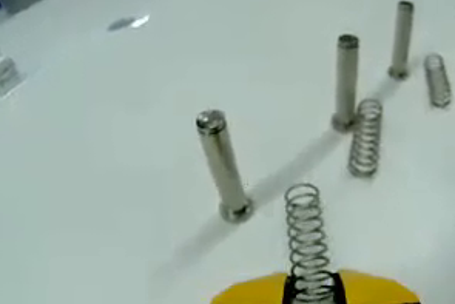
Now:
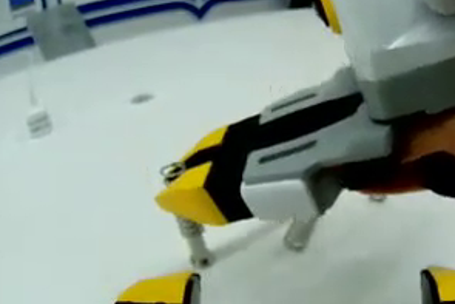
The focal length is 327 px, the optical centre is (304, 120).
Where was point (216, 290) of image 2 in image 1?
[269, 250]
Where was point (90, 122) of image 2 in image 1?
[64, 62]
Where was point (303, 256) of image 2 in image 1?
[371, 184]
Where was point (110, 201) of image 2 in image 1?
[98, 149]
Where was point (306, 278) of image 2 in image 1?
[384, 213]
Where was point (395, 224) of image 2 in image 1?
out of view
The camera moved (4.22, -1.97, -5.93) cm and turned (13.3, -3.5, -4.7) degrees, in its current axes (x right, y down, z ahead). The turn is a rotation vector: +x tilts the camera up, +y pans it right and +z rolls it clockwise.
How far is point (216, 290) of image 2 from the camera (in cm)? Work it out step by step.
In image 1: (269, 250)
Lens distortion: too large to triangulate
Depth ≈ 18.5 cm
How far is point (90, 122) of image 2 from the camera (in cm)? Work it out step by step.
In image 1: (64, 62)
Lens distortion: too large to triangulate
Depth ≈ 39.8 cm
